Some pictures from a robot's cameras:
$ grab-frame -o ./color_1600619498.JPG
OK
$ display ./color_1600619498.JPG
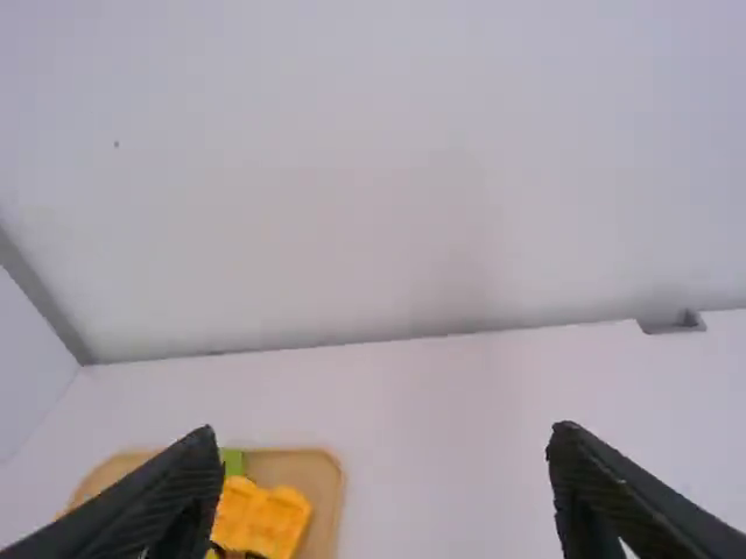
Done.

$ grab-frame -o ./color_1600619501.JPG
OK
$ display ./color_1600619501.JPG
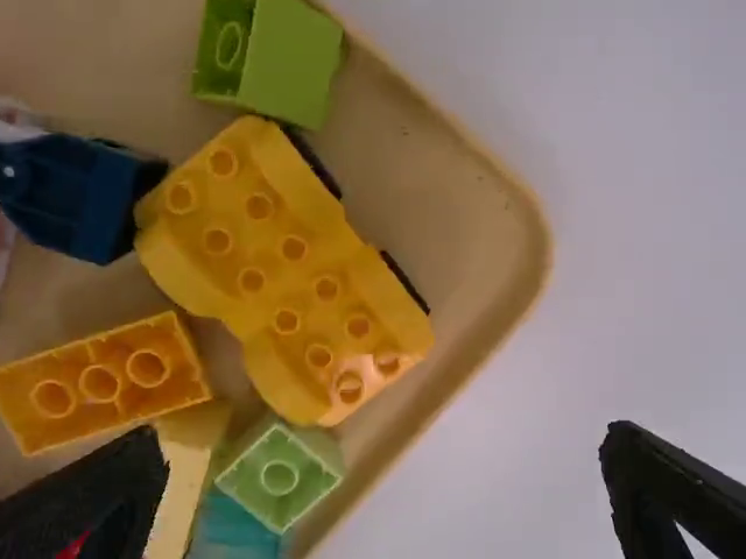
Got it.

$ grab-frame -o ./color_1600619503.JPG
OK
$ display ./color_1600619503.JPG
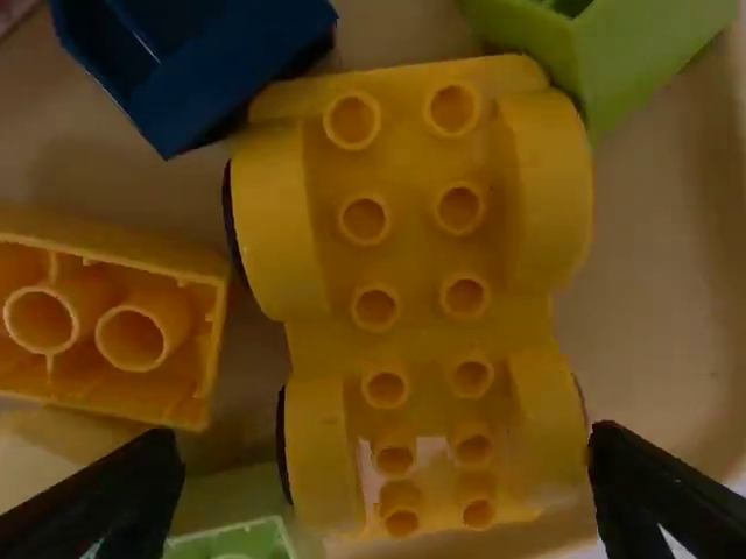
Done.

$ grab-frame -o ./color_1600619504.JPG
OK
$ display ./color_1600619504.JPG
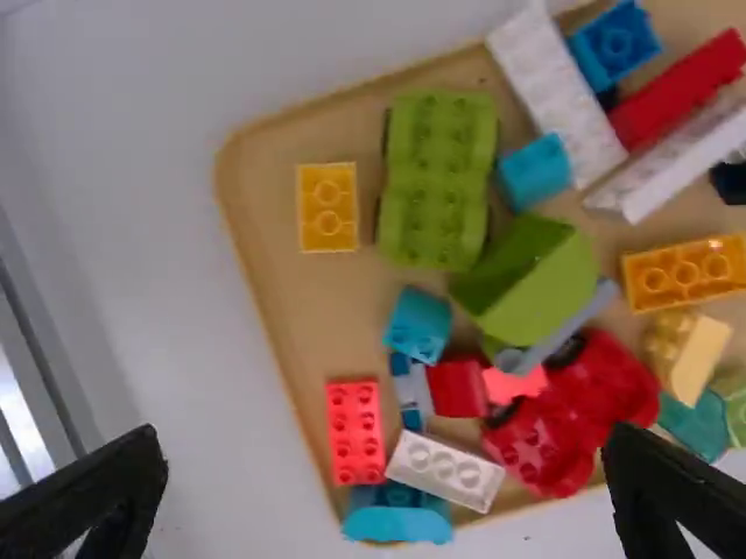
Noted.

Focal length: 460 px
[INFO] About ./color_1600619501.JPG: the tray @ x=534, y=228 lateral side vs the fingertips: right
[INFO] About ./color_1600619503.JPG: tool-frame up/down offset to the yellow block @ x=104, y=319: 3.1 cm up
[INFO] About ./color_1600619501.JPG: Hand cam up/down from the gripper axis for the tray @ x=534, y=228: up
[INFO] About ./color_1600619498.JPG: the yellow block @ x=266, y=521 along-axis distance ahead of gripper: 17.8 cm
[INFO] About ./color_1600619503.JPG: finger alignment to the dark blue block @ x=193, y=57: 2.8 cm left, 7.3 cm up
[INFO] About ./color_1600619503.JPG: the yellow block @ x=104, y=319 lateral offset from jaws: 5.1 cm left
